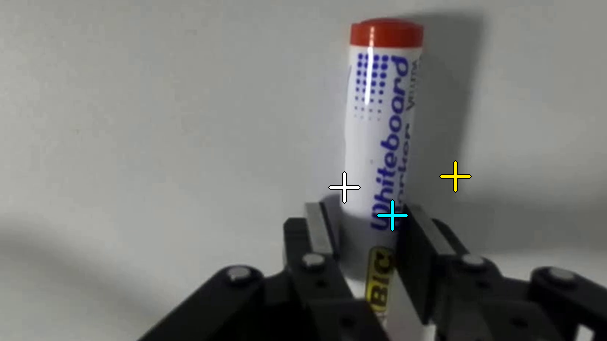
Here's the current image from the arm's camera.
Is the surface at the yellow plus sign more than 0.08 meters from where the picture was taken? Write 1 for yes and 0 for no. 1
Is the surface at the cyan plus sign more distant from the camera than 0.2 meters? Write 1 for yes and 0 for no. 0
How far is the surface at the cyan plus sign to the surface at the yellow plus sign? About 0.029 meters, straight-line.
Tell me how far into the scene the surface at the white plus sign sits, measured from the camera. Approximately 0.170 meters.
